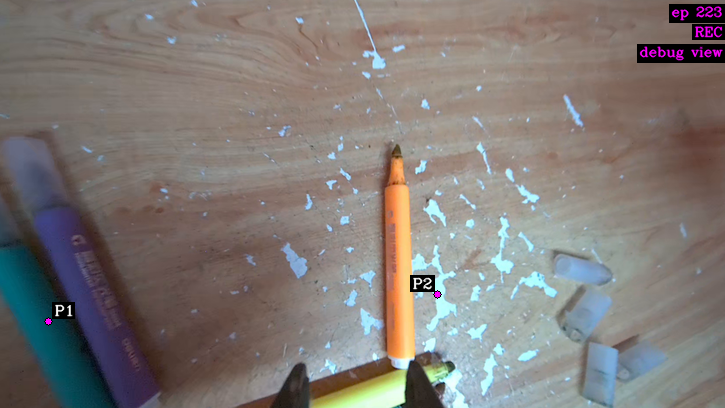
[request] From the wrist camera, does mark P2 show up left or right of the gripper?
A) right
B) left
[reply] A) right
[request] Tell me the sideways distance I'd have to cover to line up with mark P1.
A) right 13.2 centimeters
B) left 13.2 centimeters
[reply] B) left 13.2 centimeters
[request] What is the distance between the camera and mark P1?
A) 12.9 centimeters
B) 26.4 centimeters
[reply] A) 12.9 centimeters
